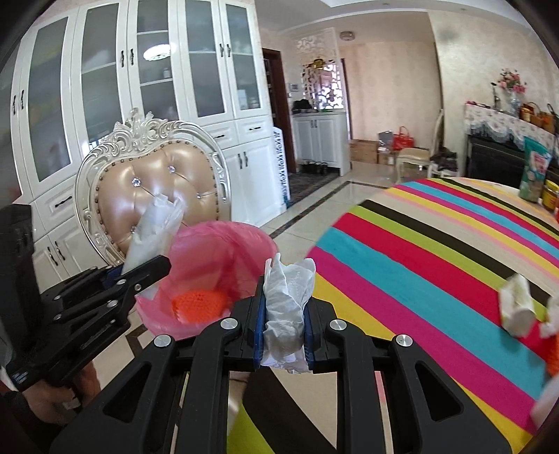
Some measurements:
In the depth comparison of the surface at (245, 48) and the surface at (377, 331), the closer one is the surface at (377, 331).
Looking at the surface at (213, 97) and the surface at (329, 340), the camera sits closer to the surface at (329, 340).
The depth of the surface at (406, 66) is 243.6 cm.
Comparing the surface at (373, 199) and the surface at (438, 283), the more distant object is the surface at (373, 199).
